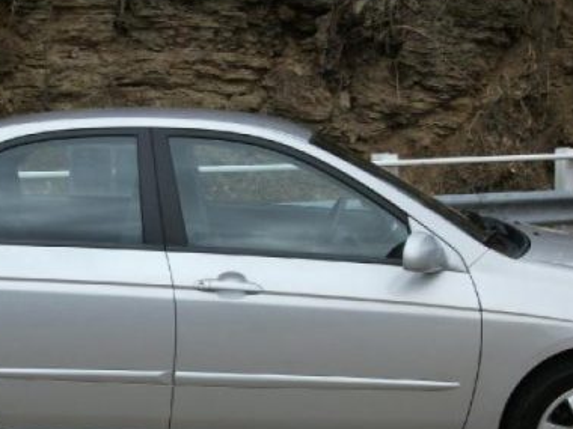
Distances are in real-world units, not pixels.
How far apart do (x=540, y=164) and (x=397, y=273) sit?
8.70 m

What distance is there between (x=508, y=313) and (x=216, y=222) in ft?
3.88

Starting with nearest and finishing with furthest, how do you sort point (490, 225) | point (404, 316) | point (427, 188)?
point (404, 316), point (490, 225), point (427, 188)

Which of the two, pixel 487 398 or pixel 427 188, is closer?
pixel 487 398

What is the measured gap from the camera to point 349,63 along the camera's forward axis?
40.7 ft

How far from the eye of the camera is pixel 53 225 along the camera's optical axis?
13.5 feet

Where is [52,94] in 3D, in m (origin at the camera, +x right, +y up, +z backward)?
(-2.56, 1.32, -11.36)

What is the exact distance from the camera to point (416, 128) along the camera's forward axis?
1248 cm

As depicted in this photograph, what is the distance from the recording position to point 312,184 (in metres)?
4.22

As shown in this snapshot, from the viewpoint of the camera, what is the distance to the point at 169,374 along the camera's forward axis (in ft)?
13.1

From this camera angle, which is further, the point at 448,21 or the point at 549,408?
the point at 448,21

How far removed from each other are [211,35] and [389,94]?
218cm

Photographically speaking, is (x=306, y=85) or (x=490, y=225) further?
(x=306, y=85)

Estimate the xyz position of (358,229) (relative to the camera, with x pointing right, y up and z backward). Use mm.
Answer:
(281, -60, -4183)

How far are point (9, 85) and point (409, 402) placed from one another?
8.21 meters

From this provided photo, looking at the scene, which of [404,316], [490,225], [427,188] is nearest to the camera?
[404,316]

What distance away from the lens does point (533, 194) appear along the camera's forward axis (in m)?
9.10

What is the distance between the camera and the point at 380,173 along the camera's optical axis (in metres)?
4.41

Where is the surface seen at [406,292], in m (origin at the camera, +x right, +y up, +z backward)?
(0.46, -0.30, -4.05)

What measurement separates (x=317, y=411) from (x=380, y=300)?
0.50 metres

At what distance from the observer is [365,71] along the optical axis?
12420mm

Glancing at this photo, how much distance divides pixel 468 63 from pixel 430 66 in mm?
544

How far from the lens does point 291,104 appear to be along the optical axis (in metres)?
12.0
